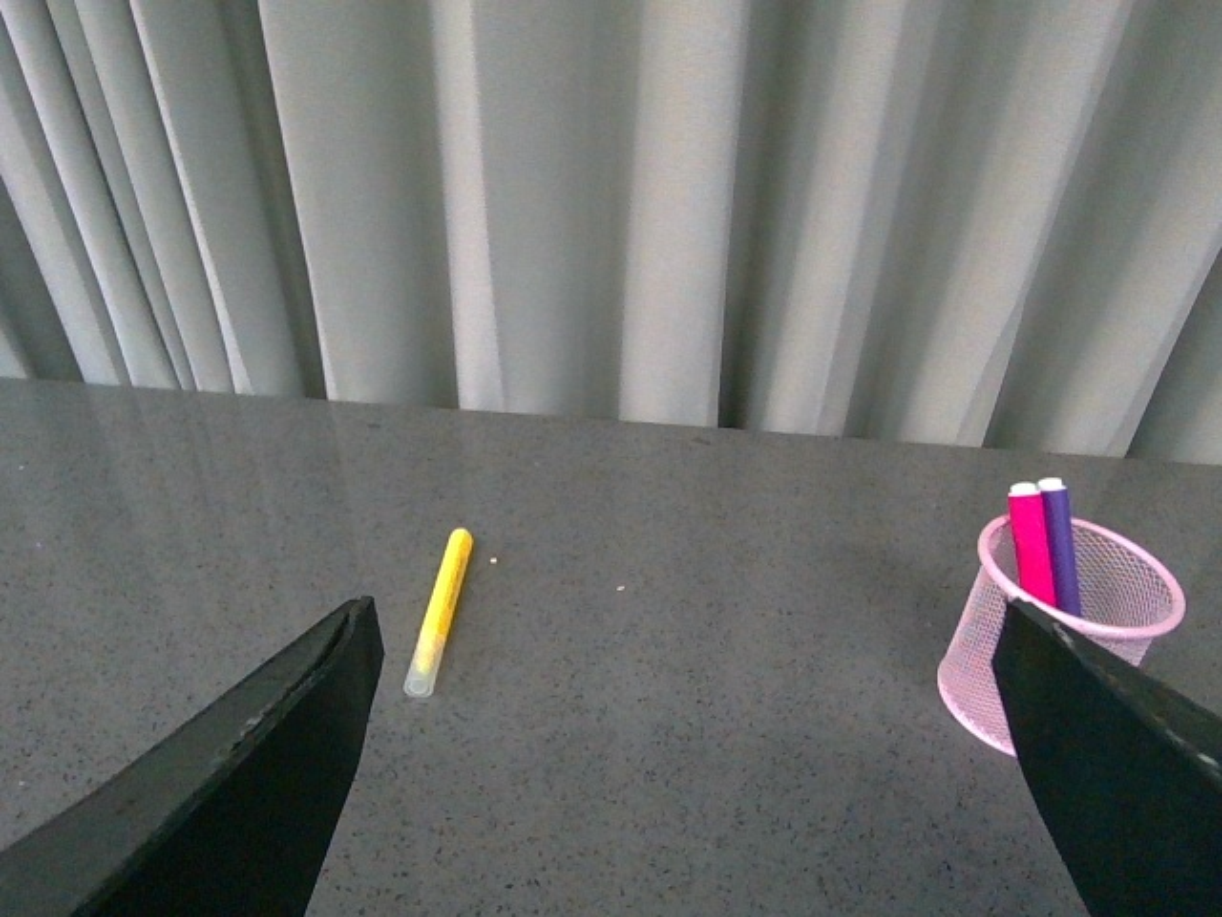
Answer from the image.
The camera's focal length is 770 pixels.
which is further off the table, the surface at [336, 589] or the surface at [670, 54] It's the surface at [670, 54].
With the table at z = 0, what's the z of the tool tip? The tips are 0.245 m up.
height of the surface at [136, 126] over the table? Its height is 0.231 m.
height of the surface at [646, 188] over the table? It's 0.202 m up.
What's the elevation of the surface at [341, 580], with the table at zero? It's 0.000 m up.
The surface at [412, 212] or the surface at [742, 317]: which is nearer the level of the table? The surface at [742, 317] is lower.
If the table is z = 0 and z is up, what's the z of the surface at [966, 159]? Its height is 0.231 m.
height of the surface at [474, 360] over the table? It's 0.051 m up.
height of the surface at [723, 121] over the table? Its height is 0.253 m.
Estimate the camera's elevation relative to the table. It's 0.316 m up.
